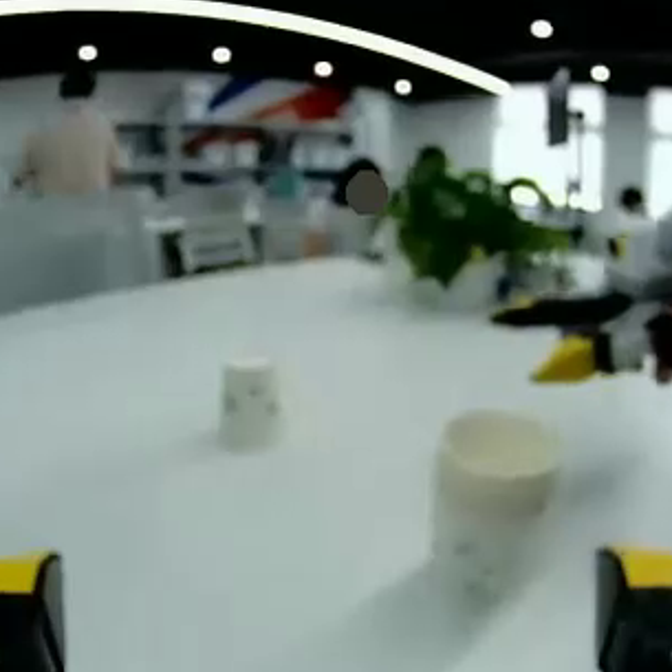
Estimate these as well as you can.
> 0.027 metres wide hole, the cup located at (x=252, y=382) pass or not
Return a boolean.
False
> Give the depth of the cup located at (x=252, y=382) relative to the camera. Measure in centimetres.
42.2
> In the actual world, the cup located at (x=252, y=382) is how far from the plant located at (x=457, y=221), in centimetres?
54.0
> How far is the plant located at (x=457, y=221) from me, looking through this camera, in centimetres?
78.2
